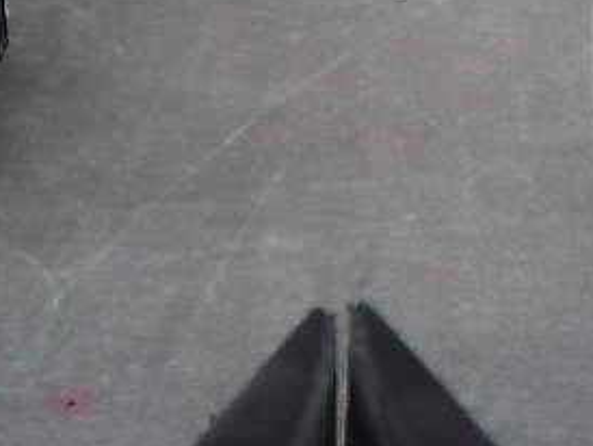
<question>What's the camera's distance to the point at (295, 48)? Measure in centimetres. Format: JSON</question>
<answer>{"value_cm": 39.7}</answer>
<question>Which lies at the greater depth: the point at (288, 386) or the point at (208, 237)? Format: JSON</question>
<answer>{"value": "point at (208, 237)"}</answer>
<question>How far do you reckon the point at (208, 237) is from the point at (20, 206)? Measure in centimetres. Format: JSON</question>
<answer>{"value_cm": 6.0}</answer>
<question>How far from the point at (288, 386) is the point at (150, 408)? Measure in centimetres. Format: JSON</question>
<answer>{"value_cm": 16.2}</answer>
